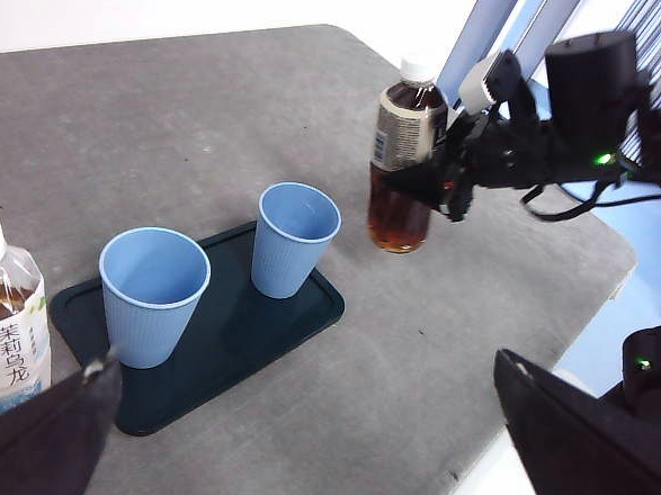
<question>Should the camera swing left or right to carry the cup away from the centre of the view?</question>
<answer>right</answer>
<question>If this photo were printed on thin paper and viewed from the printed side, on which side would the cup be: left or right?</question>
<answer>left</answer>
